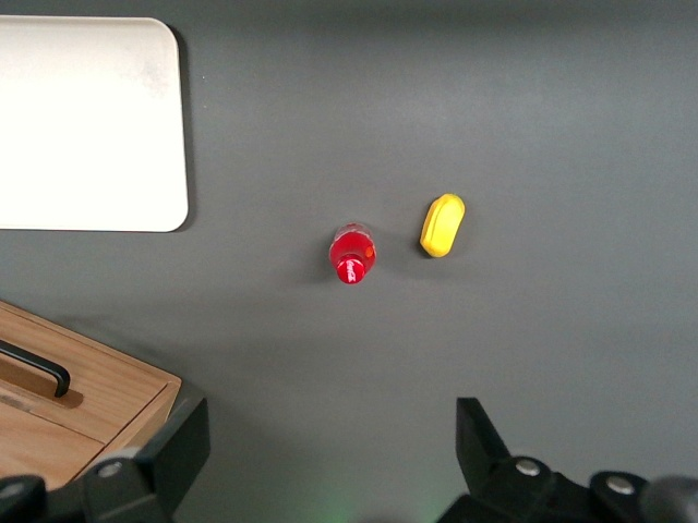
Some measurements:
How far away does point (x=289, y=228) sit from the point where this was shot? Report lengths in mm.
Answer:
573 mm
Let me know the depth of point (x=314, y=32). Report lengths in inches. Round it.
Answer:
21 in
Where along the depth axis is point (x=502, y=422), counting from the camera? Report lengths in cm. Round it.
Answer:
63 cm
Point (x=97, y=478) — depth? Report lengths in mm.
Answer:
93 mm
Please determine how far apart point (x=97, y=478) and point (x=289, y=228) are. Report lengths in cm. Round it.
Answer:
49 cm
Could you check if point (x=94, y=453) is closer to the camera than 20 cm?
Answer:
no
